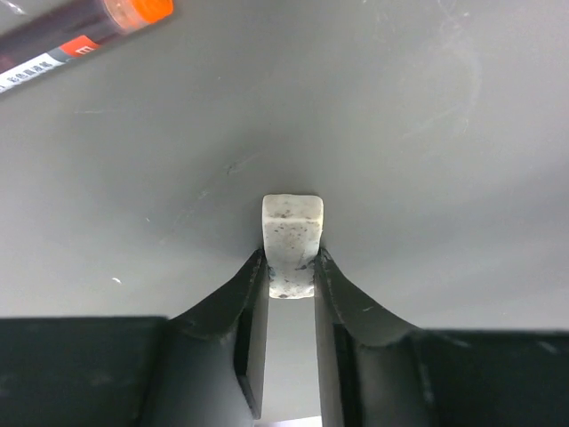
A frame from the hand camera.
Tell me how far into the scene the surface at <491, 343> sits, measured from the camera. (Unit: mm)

About 32 millimeters.

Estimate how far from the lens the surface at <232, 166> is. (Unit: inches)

About 4.4 inches.

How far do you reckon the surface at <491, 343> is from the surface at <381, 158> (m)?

About 0.083 meters.

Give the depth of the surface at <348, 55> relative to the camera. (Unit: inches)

About 3.3 inches.

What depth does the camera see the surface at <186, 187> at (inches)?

About 4.6 inches.

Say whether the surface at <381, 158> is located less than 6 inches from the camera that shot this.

Yep.

